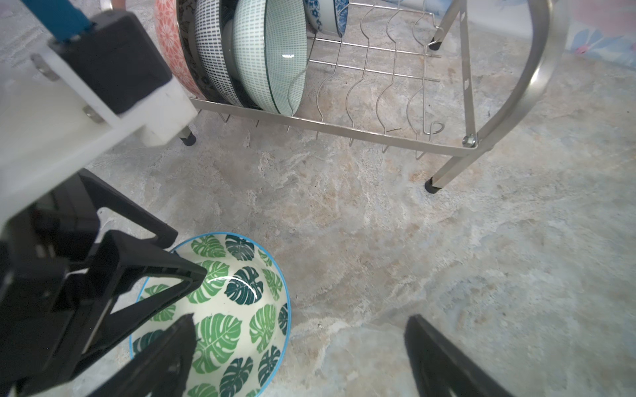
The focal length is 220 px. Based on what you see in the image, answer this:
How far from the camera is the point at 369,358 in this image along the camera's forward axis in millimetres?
208

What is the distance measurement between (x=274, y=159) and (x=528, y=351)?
31.4 centimetres

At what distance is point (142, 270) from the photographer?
105mm

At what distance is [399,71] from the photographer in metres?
0.329

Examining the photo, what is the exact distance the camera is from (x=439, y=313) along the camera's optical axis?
0.721ft

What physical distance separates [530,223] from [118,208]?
39.4cm

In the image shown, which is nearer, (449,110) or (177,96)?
(177,96)

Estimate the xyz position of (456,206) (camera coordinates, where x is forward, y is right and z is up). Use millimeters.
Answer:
(257, 180, -9)

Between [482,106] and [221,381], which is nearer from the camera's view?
[221,381]

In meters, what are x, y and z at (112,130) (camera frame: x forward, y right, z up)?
(0.091, -0.077, 0.026)

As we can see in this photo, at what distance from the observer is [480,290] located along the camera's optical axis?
22.6 cm

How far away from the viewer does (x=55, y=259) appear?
3.09 inches

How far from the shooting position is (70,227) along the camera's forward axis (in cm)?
9.3

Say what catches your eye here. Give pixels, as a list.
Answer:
- rack (344, 132)
- teal bowl (275, 51)

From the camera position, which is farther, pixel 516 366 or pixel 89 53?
pixel 516 366

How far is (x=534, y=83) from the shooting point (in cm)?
14.7

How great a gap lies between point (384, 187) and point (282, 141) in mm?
138

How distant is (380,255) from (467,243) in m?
0.098
